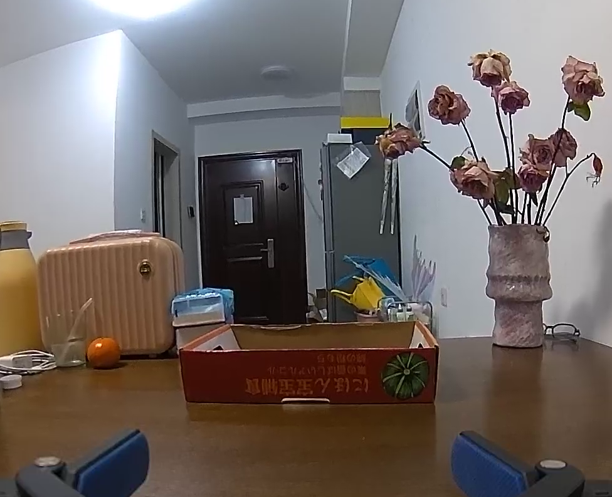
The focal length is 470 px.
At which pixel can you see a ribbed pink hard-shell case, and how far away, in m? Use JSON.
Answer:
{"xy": [110, 299], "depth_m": 0.860}

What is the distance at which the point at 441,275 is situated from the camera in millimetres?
2261

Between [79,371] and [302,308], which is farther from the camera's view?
[302,308]

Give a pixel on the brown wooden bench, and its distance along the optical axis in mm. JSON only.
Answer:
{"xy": [300, 467], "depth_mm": 377}

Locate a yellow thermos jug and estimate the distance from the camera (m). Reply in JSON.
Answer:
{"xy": [8, 291], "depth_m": 0.866}

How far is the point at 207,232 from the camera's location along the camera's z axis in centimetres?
526.3

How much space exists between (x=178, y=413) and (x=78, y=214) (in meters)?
2.92

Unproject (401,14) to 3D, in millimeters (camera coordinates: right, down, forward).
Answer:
(624, -1588, 2797)

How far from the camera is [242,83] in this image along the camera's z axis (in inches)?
179.55

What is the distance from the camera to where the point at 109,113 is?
3.06 m

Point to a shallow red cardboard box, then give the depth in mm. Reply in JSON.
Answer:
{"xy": [310, 370], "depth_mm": 552}

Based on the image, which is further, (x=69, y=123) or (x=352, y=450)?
(x=69, y=123)

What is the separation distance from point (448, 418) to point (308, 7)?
3.28m

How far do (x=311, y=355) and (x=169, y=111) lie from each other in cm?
435.6

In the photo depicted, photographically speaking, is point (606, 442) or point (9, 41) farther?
point (9, 41)

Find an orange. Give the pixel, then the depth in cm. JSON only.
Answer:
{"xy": [103, 353], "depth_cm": 78.3}

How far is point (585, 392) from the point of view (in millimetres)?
526

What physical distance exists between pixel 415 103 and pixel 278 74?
217.2 cm

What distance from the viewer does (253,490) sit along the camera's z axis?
0.34 m

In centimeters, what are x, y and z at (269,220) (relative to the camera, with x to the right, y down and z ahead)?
(-41.1, -31.4, 526.3)

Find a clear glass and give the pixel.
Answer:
[68,341]

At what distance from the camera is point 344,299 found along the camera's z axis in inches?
125.89

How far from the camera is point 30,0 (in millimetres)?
2381
